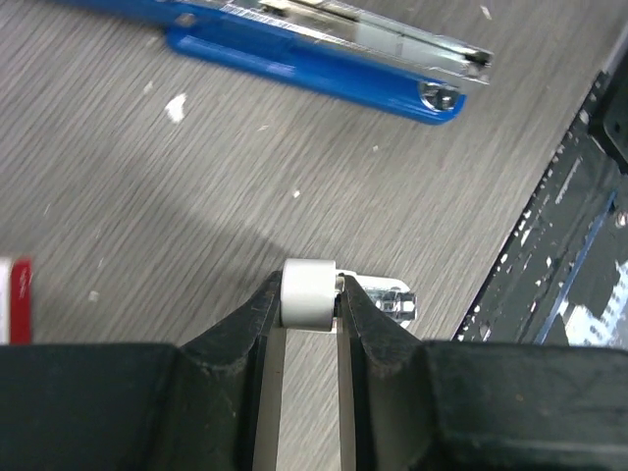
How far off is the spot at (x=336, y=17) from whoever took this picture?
Approx. 15.3 cm
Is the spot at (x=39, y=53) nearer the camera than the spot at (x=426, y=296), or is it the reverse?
The spot at (x=39, y=53)
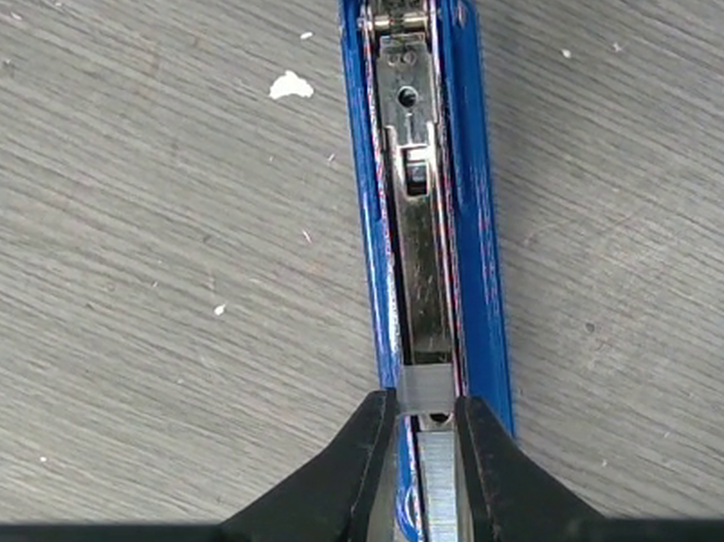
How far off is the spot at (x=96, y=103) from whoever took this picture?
Approx. 19.1 cm
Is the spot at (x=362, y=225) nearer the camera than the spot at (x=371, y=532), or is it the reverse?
The spot at (x=371, y=532)
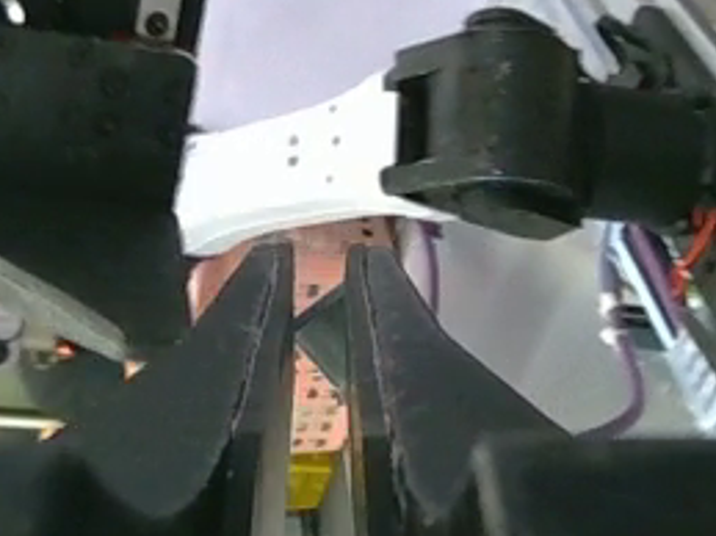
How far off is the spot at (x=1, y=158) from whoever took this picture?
Approx. 24.6 cm
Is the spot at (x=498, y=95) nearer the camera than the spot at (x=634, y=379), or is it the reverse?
The spot at (x=498, y=95)
